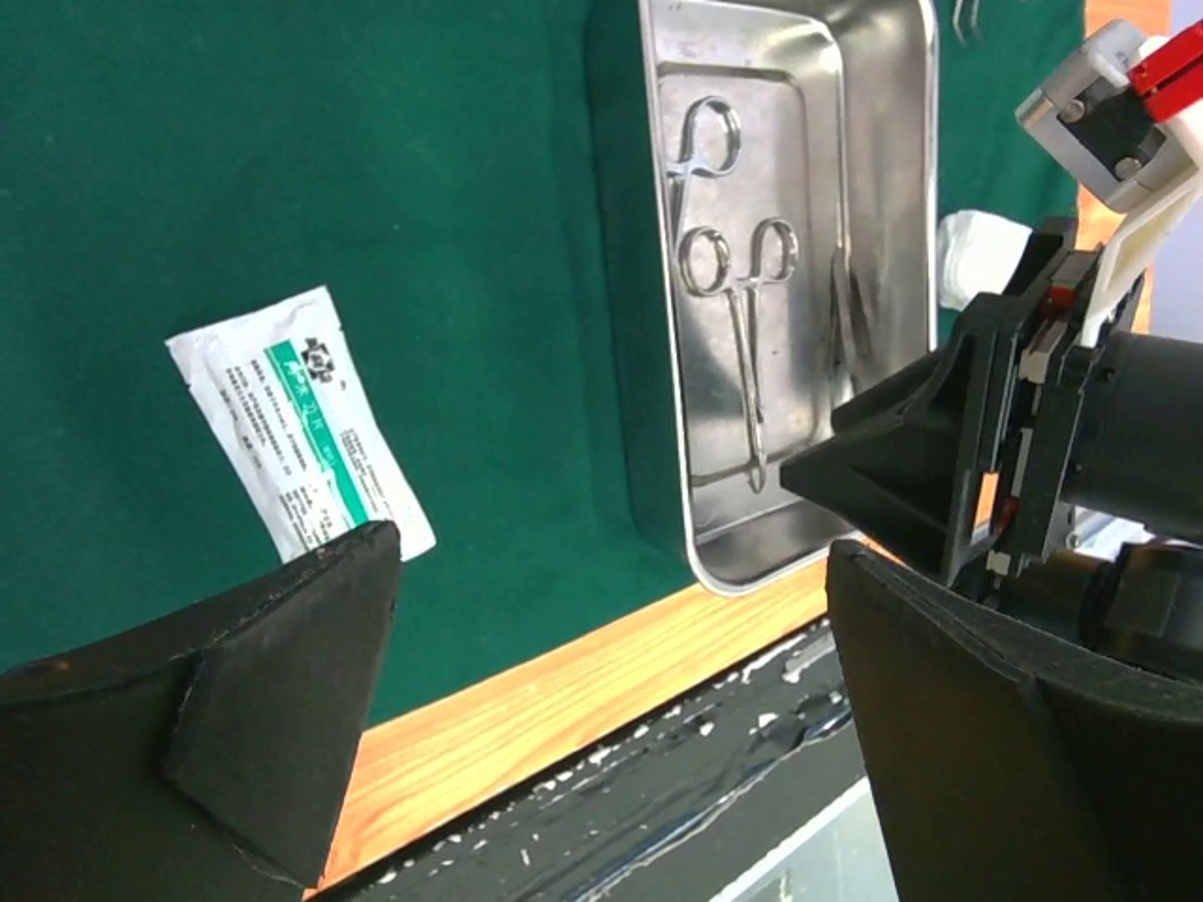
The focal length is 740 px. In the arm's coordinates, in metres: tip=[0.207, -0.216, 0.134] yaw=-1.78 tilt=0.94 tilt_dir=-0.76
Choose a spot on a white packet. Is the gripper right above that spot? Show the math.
White packet: pixel (269, 374)
Going straight down, the gripper lands at: (404, 475)
Error right in the picture ≈ -0.042 m
Error up in the picture ≈ 0.033 m
Picture right, in the arm's axes = (cos(yaw), sin(yaw)) = (cos(-1.78), sin(-1.78)) = (-0.208, -0.978)
Picture up, in the arm's axes = (-sin(yaw), cos(yaw)) = (0.978, -0.208)
Move = error right × picture right + error up × picture up = -0.042 × (-0.208, -0.978) + 0.033 × (0.978, -0.208) = (0.041, 0.034) m
New position = tip + move = (0.207, -0.216) + (0.041, 0.034) = (0.248, -0.182) m
Distance to move = √(0.041² + 0.034²) = 0.053 m
Lined up (within 0.02 m)? 0.053 ≥ 0.02, so no
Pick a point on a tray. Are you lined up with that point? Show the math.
Tray: pixel (782, 113)
Going straight down, the gripper lands at: (404, 475)
Error right in the picture ≈ 0.171 m
Error up in the picture ≈ 0.152 m
Picture right, in the arm's axes = (cos(yaw), sin(yaw)) = (cos(-1.78), sin(-1.78)) = (-0.208, -0.978)
Picture up, in the arm's axes = (-sin(yaw), cos(yaw)) = (0.978, -0.208)
Move = error right × picture right + error up × picture up = 0.171 × (-0.208, -0.978) + 0.152 × (0.978, -0.208) = (0.113, -0.199) m
New position = tip + move = (0.207, -0.216) + (0.113, -0.199) = (0.320, -0.415) m
Distance to move = √(0.113² + (-0.199)²) = 0.229 m
Lined up (within 0.02 m)? 0.229 ≥ 0.02, so no
